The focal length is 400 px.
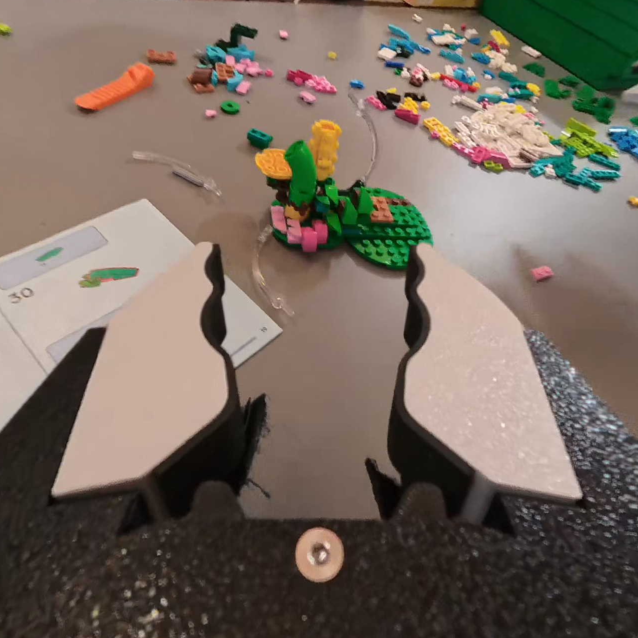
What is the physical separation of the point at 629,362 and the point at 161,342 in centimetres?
28.6

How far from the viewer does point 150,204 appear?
0.24 metres

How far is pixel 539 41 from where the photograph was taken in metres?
0.57

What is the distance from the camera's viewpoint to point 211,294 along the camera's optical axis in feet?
0.33

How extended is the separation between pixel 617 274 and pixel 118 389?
353 millimetres

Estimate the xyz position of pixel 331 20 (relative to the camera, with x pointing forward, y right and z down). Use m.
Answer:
(0.482, 0.015, -0.391)

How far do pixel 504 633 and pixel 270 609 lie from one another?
0.03 meters

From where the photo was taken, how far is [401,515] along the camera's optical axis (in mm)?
60

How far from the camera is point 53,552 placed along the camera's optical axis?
0.185ft

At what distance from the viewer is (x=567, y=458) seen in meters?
0.07

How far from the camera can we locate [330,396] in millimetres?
204

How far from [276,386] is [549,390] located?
0.14 meters

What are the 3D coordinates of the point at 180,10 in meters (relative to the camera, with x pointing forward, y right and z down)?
(0.409, -0.155, -0.346)

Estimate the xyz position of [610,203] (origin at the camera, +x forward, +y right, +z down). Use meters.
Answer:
(0.366, 0.269, -0.110)

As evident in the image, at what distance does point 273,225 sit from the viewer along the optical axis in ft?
0.83

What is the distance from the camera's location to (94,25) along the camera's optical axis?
0.35m
